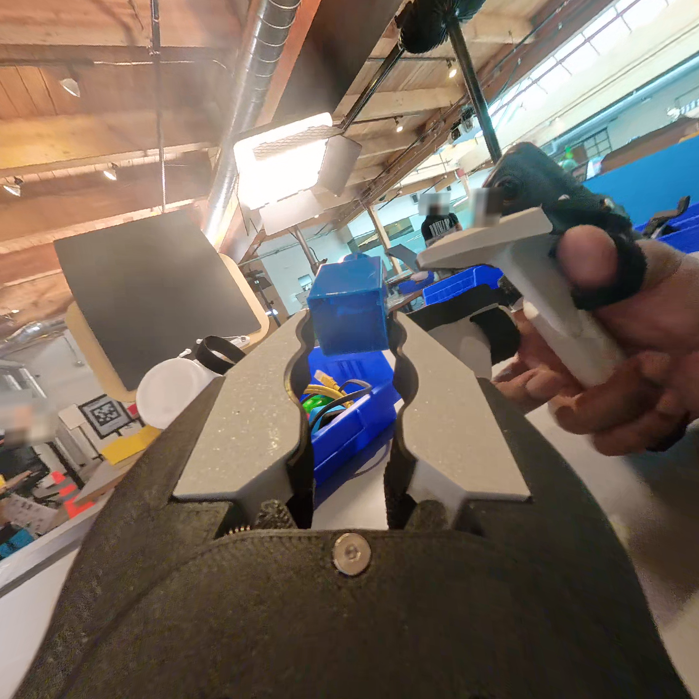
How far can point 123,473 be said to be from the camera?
4.891ft

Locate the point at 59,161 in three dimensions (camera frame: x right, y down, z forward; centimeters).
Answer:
(-251.9, -164.3, 267.6)

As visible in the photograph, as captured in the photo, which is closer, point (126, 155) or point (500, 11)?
point (126, 155)

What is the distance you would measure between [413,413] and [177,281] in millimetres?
737

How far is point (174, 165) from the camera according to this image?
12.892 feet

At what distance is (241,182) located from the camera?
26.84 inches

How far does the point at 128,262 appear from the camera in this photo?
674 mm

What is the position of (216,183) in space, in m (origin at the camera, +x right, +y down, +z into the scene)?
(-1.523, -1.925, 3.532)

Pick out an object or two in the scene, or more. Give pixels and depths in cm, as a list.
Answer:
- round cap (356, 257): 15.6 cm
- grey table (603, 476): 18.2 cm

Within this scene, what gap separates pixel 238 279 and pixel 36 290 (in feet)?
20.554

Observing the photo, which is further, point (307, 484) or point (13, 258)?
point (13, 258)

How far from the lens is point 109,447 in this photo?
179.0 centimetres

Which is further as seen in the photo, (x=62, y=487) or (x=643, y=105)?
(x=643, y=105)

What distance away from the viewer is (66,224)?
3.594 metres

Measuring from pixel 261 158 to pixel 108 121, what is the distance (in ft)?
11.766

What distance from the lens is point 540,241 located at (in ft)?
0.437

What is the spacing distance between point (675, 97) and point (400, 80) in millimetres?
3653

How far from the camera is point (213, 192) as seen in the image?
3.740m
